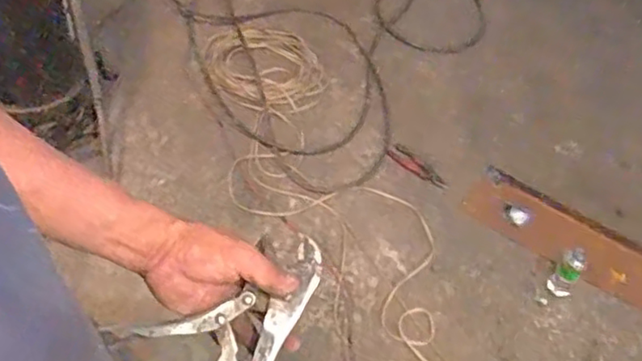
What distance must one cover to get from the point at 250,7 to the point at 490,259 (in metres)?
1.209

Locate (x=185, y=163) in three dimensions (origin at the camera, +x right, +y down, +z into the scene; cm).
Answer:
(-40.2, -5.2, 185.9)

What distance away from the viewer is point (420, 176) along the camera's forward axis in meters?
1.777

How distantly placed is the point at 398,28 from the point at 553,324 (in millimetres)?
1177

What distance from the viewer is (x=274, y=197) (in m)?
1.707

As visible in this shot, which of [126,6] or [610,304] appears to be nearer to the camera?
[610,304]

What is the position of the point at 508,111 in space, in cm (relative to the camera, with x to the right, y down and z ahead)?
(61.6, -22.7, 205.2)

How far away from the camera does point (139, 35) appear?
2065mm

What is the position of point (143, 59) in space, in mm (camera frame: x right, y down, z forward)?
(-574, -391, 2023)

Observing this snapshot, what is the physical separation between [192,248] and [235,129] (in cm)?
135.7

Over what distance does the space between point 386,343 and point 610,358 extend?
50.6cm

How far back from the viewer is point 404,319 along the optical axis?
1496mm

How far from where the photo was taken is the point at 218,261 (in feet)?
1.706

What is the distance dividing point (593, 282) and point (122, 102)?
57.08 inches

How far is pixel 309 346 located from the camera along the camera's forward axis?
1.450m

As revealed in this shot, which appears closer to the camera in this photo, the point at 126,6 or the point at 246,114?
the point at 246,114

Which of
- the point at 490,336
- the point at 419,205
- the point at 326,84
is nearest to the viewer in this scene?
the point at 490,336

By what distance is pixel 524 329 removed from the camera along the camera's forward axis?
4.838 ft

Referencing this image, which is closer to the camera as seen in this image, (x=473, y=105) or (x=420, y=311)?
(x=420, y=311)

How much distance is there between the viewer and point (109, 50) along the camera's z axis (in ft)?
6.612

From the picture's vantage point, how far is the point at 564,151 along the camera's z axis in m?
1.971

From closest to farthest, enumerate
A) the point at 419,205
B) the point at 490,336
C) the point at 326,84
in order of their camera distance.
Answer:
the point at 490,336, the point at 419,205, the point at 326,84

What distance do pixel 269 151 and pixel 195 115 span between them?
292 millimetres
